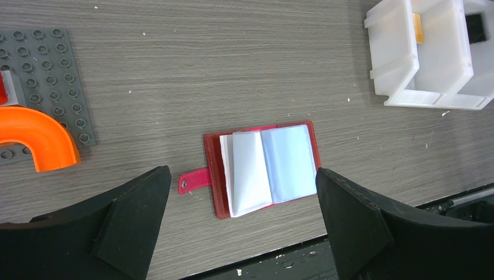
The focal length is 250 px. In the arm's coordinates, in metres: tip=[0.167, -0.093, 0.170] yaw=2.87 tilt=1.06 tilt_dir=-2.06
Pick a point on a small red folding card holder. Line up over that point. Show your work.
Small red folding card holder: pixel (204, 177)
Where the gripper would land: (196, 174)
Gap right in the image ≈ 0.010 m
Gap up in the image ≈ -0.003 m
Image right, in the arm's axes = (cos(yaw), sin(yaw)) = (cos(2.87), sin(2.87)) = (-0.963, 0.268)
Image up, in the arm's axes = (-sin(yaw), cos(yaw)) = (-0.268, -0.963)
Move = gap right × image right + gap up × image up = 0.010 × (-0.963, 0.268) + (-0.003) × (-0.268, -0.963) = (-0.009, 0.006) m
Goal = tip + move = (0.167, -0.093) + (-0.009, 0.006) = (0.158, -0.087) m
Distance to move = √((-0.009)² + 0.006²) = 0.011 m
Lined up before the move (within 0.02 m)? 0.011 < 0.02, so yes
